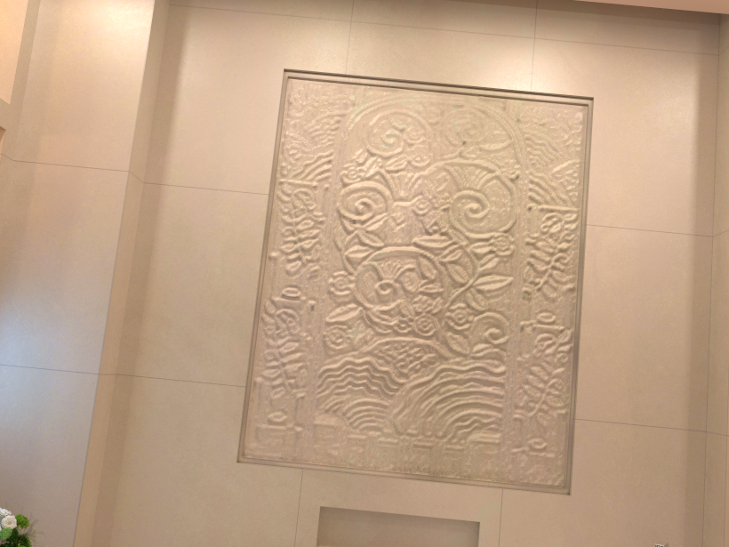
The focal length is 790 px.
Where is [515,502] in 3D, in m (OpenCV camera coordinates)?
(0.48, 0.73, 2.51)

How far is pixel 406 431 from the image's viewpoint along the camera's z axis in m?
2.58

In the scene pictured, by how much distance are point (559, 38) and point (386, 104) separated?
64 cm

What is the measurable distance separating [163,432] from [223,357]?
12.0 inches

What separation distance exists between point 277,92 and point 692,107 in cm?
142

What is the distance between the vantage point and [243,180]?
2661 mm

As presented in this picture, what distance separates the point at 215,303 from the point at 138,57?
0.84 metres

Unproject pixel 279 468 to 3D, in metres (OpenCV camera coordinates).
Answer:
(-0.27, 0.62, 2.54)

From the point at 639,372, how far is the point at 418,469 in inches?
30.9

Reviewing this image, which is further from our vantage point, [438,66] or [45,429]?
[438,66]

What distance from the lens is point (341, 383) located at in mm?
2597

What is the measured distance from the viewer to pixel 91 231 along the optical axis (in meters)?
2.50

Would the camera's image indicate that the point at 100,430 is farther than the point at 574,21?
No

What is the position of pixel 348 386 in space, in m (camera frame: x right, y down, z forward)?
(-0.05, 0.37, 2.60)

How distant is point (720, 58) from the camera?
2.67 m

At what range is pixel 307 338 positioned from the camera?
2.62 meters

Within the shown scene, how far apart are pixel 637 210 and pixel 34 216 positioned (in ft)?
6.43

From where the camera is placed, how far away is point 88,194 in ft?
8.24

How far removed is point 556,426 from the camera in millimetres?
2565

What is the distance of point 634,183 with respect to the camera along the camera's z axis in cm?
263
